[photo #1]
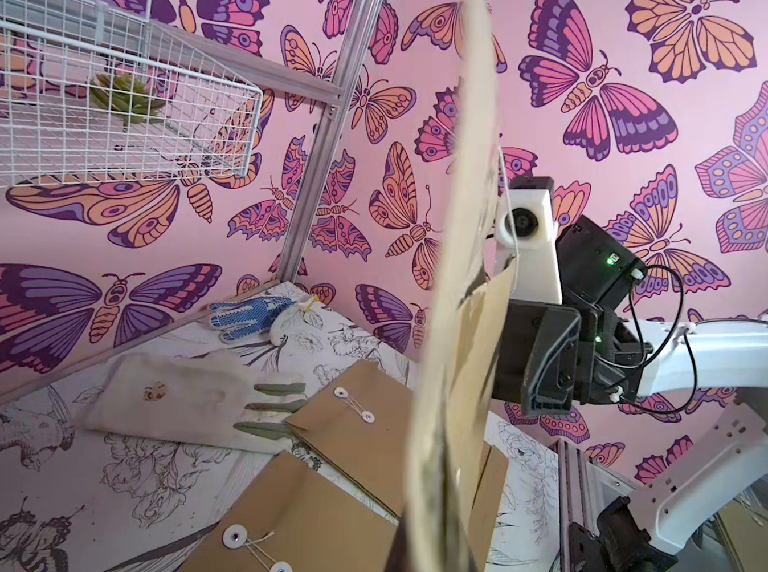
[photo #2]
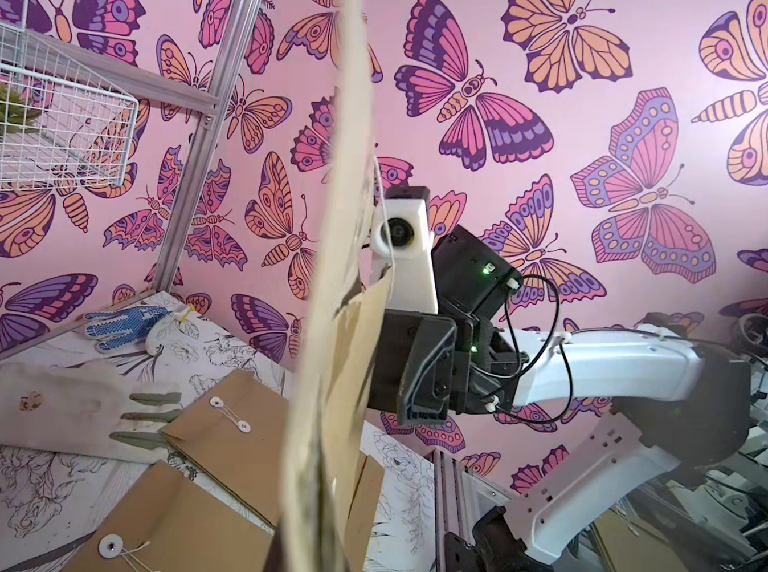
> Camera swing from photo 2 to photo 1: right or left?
left
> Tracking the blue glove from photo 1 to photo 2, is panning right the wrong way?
yes
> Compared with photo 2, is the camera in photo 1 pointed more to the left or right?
left
